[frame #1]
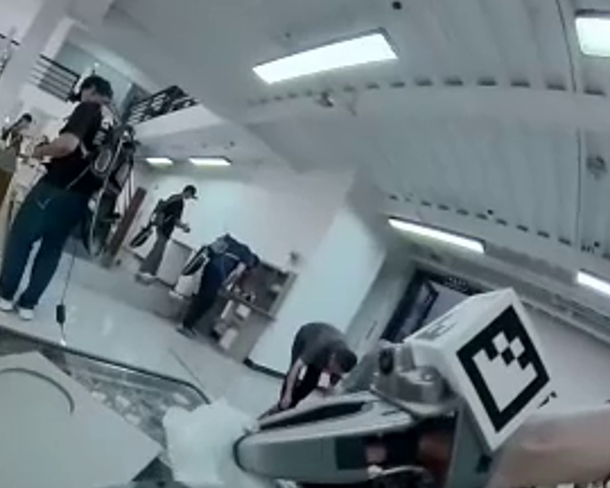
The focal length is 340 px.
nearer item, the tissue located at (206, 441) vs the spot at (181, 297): tissue located at (206, 441)
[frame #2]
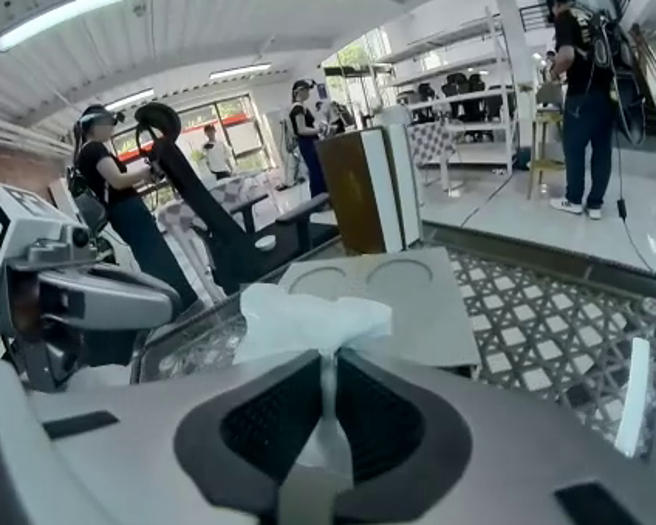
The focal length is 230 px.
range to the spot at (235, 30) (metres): 2.35
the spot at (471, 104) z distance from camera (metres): 2.73
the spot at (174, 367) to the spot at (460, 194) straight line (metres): 2.60
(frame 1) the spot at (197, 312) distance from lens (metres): 3.90
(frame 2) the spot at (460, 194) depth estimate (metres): 2.16
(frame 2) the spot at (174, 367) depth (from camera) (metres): 0.32
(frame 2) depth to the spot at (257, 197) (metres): 1.27
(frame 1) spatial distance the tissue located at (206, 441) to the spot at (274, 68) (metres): 2.84
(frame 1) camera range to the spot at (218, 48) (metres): 3.27
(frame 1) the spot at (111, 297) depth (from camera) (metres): 3.51
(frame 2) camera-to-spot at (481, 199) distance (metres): 1.95
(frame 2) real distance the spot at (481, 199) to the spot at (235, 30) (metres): 4.04
